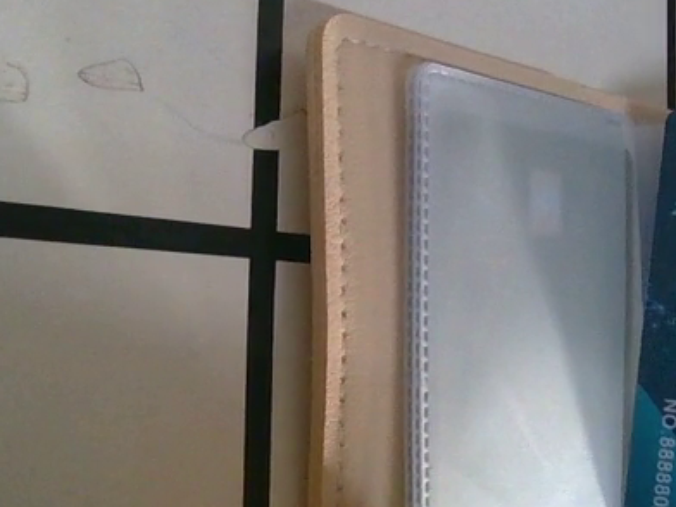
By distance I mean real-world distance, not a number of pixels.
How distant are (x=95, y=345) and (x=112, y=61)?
3.4cm

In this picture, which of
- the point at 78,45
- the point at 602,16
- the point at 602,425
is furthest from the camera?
the point at 602,16

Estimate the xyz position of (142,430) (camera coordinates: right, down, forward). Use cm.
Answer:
(-2.4, 2.1, 8.2)

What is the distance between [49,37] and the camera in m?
0.080

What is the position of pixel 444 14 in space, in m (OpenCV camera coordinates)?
(0.018, -0.039, 0.114)

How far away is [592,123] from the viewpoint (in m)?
0.122

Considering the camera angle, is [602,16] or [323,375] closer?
[323,375]

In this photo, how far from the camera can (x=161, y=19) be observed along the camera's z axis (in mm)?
88

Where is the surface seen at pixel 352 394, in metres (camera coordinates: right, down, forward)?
(0.002, 0.019, 0.091)

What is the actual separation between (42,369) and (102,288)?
0.037 ft

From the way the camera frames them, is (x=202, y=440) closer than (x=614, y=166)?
Yes

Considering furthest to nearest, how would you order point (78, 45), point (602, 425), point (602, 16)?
point (602, 16)
point (602, 425)
point (78, 45)

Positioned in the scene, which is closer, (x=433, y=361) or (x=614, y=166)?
(x=433, y=361)

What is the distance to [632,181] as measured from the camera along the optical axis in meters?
0.128

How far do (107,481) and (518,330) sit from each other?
6.4 cm

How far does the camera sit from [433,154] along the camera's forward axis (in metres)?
0.100

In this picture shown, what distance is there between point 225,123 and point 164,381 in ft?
0.113

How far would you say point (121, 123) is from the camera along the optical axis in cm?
8.4

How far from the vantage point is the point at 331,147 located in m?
0.092

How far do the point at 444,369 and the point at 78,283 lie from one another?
2.00 inches

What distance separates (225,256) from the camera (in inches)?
3.54

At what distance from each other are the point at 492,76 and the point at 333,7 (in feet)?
0.101

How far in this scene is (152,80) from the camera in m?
0.087
